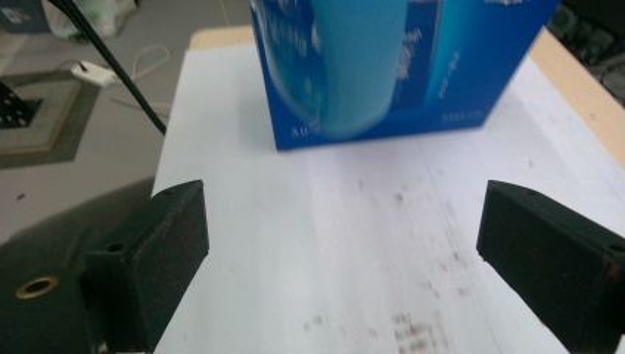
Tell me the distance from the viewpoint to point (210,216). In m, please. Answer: Approximately 0.322 metres
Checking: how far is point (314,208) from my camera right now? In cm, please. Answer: Approximately 32.3 centimetres
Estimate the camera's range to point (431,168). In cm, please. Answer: Approximately 34.7 centimetres
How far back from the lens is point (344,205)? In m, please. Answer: Approximately 0.324 metres
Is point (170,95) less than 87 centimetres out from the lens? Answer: No
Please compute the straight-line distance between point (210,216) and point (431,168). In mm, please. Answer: Approximately 238 millimetres
